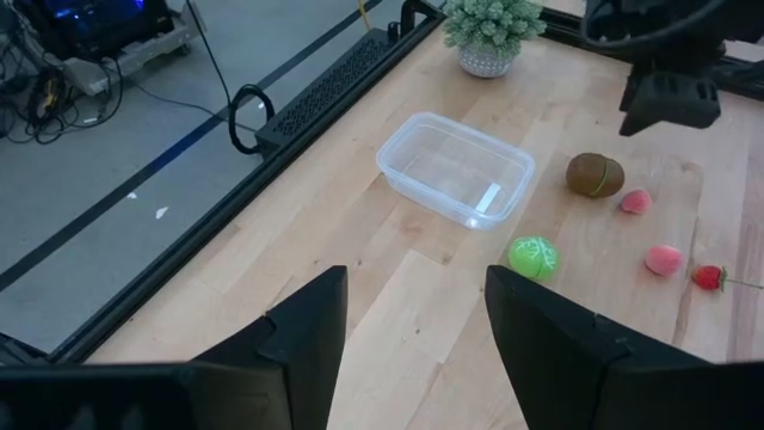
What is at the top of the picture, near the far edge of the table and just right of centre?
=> A small potted plant
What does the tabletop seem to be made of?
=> It seems to be made of light-coloured wood.
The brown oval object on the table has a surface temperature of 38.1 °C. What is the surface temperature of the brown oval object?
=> 38.1 °C
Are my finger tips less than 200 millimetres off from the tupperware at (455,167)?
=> no
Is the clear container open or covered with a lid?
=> Open, with no lid
